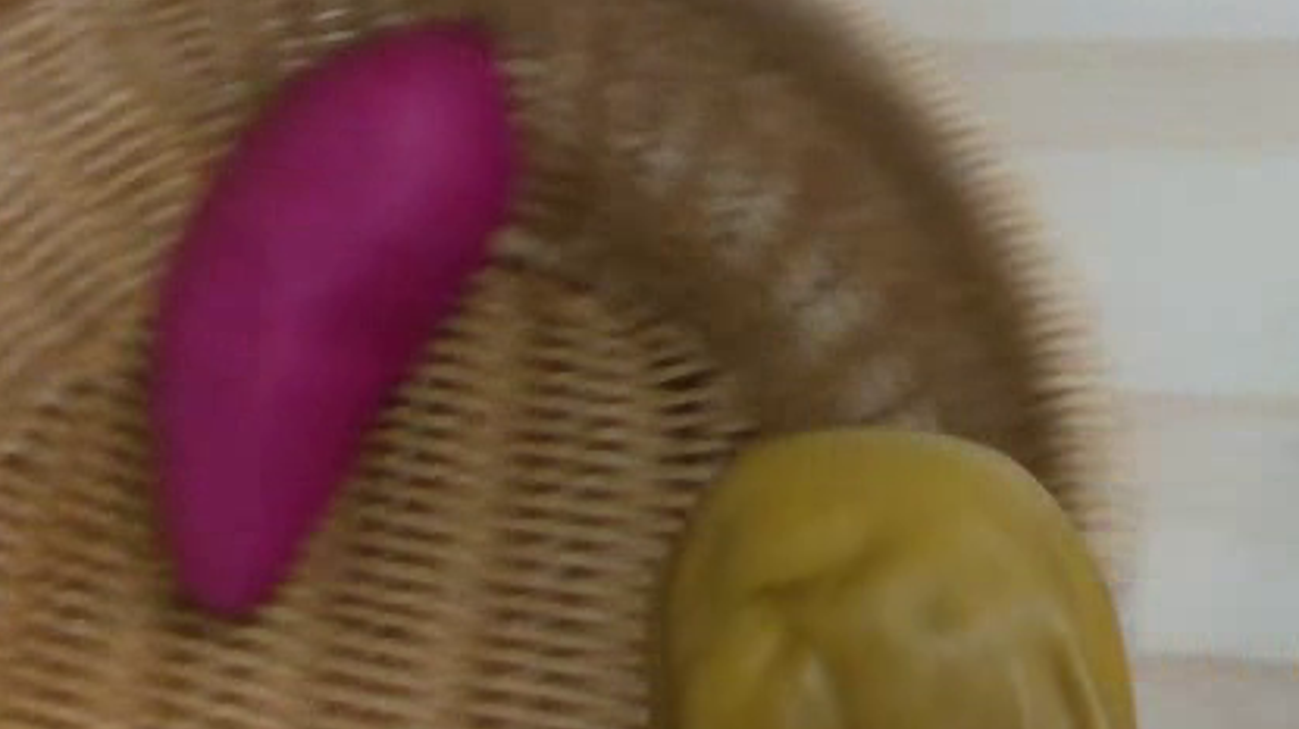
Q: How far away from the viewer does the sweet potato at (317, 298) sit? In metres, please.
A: 0.332
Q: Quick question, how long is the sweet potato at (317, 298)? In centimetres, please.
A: 10.4
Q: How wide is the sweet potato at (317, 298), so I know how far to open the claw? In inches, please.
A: 1.9
